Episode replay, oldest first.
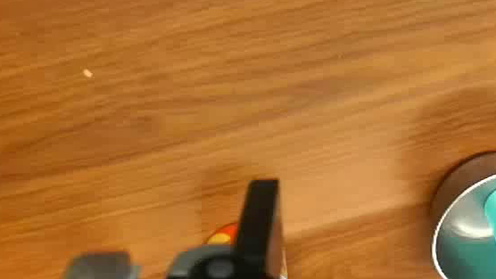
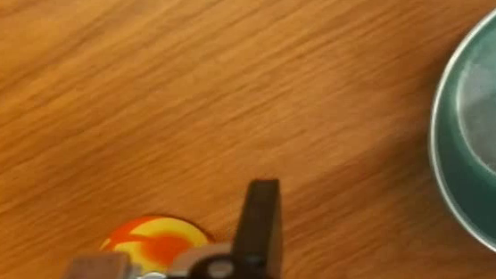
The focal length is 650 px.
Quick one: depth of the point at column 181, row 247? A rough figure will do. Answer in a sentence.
It's roughly 31cm from the lens.
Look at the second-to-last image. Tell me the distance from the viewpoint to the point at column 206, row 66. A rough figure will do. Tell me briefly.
Somewhere near 45cm.
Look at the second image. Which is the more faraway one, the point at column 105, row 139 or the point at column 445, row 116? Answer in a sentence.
The more distant is the point at column 105, row 139.
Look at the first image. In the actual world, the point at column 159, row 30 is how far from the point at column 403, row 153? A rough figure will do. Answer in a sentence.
That's roughly 20cm.
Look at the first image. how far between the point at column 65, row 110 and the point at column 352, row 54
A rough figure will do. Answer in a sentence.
I get 20cm.
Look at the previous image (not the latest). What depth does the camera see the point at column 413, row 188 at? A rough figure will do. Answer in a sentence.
I'd estimate 51cm.
